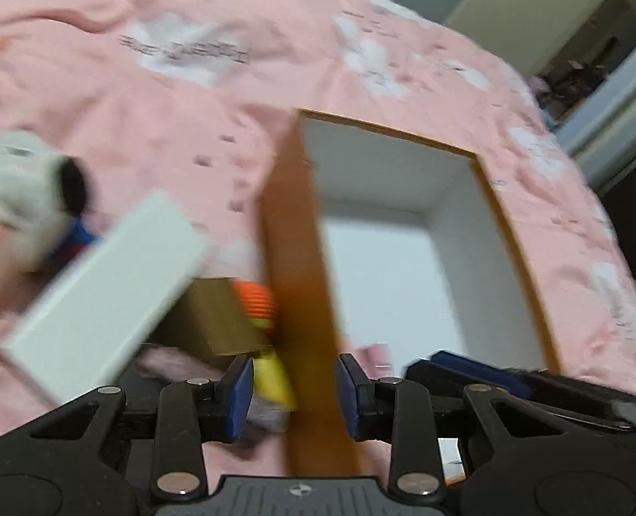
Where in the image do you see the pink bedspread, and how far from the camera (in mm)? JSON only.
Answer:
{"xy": [133, 66], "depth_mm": 420}

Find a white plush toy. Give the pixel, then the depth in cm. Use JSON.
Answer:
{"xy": [19, 187], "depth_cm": 17.7}

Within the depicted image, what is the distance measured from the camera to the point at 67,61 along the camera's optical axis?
0.33 metres

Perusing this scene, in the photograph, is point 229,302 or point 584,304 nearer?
point 229,302

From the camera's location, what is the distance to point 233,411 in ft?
0.33

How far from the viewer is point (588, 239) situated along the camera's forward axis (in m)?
0.54

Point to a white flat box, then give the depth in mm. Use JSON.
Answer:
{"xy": [106, 296], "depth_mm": 221}

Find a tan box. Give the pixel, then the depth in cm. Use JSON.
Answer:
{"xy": [210, 317], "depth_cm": 26.3}

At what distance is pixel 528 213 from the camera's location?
1.874ft

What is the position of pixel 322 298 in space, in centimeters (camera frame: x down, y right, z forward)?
(2.6, 0.3, 26.1)

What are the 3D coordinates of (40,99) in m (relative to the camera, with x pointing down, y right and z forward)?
(-0.141, -0.239, 0.278)

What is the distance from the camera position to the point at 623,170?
167.6 centimetres

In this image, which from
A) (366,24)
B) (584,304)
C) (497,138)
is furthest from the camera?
(497,138)

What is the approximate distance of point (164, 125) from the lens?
1.346 ft

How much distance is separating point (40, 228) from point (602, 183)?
2.40 m

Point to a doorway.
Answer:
(626, 12)

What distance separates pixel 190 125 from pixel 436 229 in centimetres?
30.7

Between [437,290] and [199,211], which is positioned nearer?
[199,211]

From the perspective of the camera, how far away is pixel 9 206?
6.75 inches

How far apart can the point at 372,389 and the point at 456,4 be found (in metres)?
2.38

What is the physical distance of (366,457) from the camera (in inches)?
8.22

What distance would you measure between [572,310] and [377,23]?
2.225 feet
